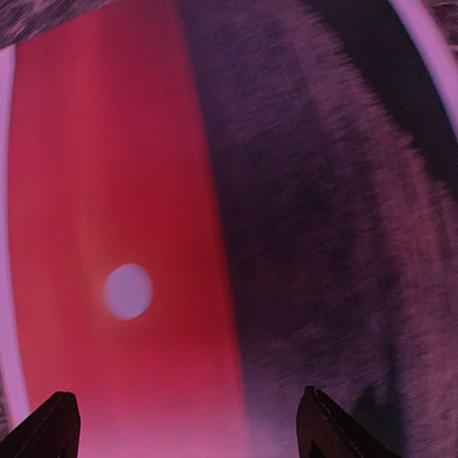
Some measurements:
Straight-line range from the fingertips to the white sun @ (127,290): 8.5 cm.
